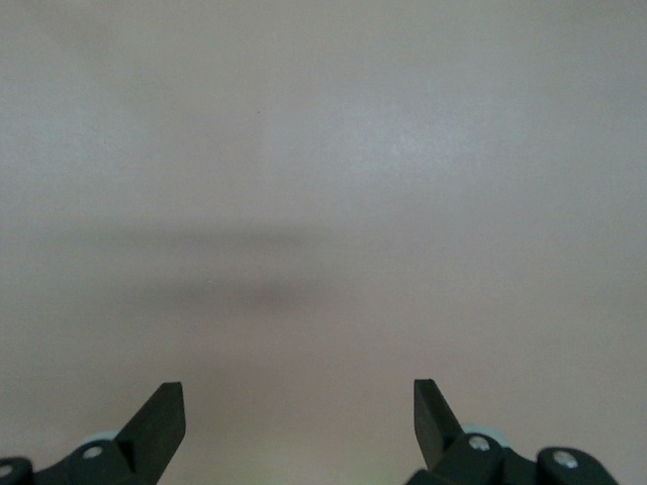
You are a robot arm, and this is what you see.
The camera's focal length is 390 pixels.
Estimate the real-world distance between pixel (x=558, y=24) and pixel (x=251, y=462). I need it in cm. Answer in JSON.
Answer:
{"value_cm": 85.9}
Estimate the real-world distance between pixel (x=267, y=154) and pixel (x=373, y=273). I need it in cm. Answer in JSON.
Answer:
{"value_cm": 25.1}
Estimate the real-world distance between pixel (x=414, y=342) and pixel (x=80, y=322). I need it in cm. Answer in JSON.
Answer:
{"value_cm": 56.0}
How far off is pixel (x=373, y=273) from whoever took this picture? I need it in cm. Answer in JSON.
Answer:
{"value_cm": 62.9}
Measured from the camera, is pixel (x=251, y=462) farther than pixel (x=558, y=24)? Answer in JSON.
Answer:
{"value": true}
